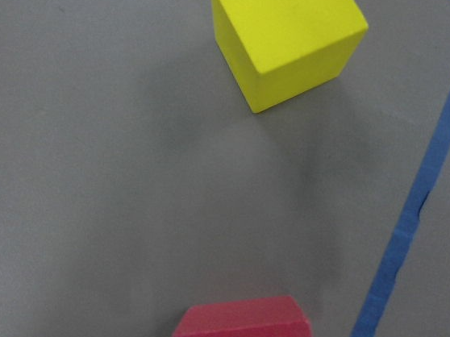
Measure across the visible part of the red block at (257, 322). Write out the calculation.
Physical span ≈ 5.1 cm
Opposite edges: (181, 322), (308, 322)
Apparent span = 308 − 181 = 127 px
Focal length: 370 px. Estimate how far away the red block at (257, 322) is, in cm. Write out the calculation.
Distance from the camera = focal length × physical span / apparent span = 370 × 5.1 / 127 = 14.9 cm
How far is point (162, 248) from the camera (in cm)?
19.1
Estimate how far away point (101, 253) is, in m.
0.191
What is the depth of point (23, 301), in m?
0.189
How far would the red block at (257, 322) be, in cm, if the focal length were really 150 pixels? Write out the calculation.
Distance from the camera = focal length × physical span / apparent span = 150 × 5.1 / 127 = 6.0 cm
